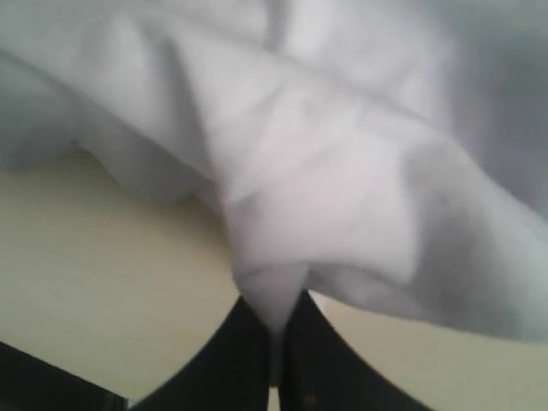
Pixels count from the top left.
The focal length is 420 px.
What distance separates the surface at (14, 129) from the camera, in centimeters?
About 16.6 cm

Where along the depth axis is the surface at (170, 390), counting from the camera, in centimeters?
About 6.5 cm

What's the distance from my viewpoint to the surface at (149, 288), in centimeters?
About 19.1 cm

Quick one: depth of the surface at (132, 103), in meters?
About 0.157 m

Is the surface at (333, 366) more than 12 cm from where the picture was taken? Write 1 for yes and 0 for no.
0

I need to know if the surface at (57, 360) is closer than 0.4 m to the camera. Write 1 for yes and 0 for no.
1

